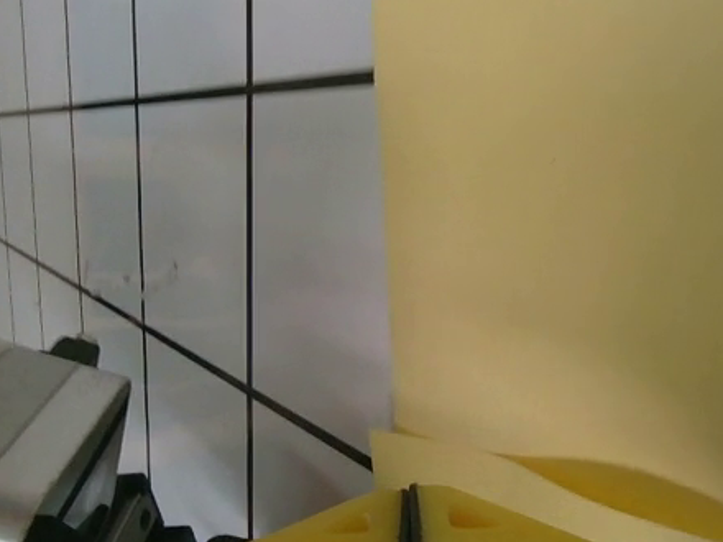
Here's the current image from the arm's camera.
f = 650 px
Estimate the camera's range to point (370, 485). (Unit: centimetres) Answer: ~17.4 cm
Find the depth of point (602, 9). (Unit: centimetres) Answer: ~11.0 cm
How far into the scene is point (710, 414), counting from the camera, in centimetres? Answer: ~10.0 cm
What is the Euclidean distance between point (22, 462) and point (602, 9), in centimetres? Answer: ~12.0 cm
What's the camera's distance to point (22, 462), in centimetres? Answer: ~10.1 cm
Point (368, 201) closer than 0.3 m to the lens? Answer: Yes
